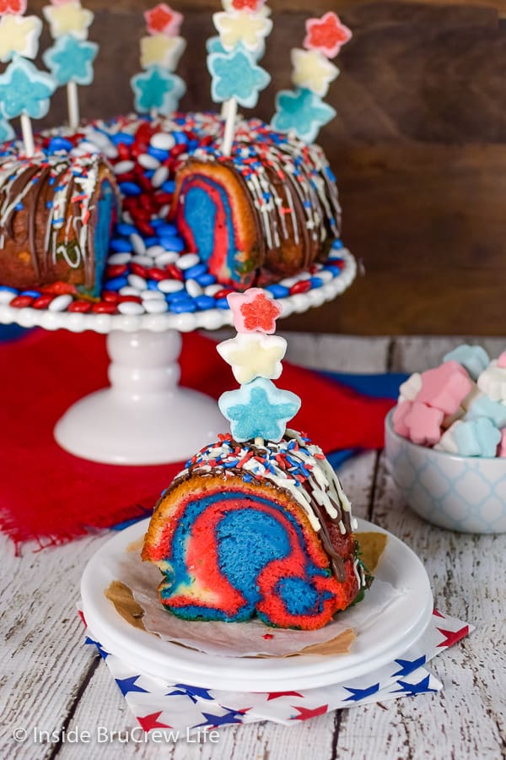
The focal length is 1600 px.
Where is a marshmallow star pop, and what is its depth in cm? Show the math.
Pixel: (256, 371)
Endpoints: (251, 288), (260, 445)
Apparent size = sqrt((260 - 251)^2 + (445 - 288)^2) = 157 px
Actual size: about 7.4 cm
Distance from the camera = focal length * actual size / apparent size = 1600 * 7.4 / 157 = 75.4 cm
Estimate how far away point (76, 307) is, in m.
0.91
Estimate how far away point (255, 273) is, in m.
0.96
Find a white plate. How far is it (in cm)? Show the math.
Pixel: (263, 670)
Endpoints: (94, 634), (427, 624)
Apparent size = sqrt((427 - 94)^2 + (634 - 624)^2) = 333 px
Actual size: about 15.1 cm
Distance from the camera = focal length * actual size / apparent size = 1600 * 15.1 / 333 = 72.6 cm
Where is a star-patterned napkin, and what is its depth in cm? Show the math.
Pixel: (279, 704)
Endpoints: (131, 708), (471, 630)
Apparent size = sqrt((471 - 131)^2 + (708 - 630)^2) = 349 px
Actual size: about 15.8 cm
Distance from the camera = focal length * actual size / apparent size = 1600 * 15.8 / 349 = 72.4 cm
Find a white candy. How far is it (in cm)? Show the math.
Pixel: (254, 355)
Endpoints: (218, 353), (282, 356)
Apparent size = sqrt((282 - 218)^2 + (356 - 353)^2) = 64 px
Actual size: about 3.0 cm
Distance from the camera = focal length * actual size / apparent size = 1600 * 3.0 / 64 = 75.0 cm
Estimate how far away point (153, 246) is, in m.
0.98
